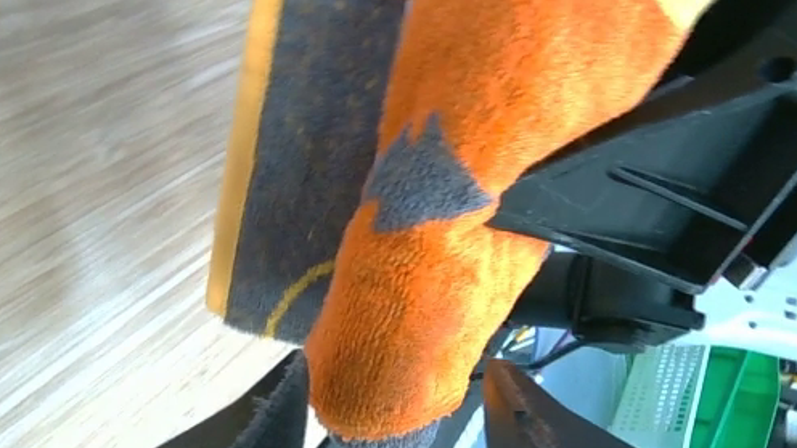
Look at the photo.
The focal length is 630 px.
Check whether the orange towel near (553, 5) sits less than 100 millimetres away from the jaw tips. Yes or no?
Yes.

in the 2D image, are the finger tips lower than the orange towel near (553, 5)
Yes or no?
Yes.

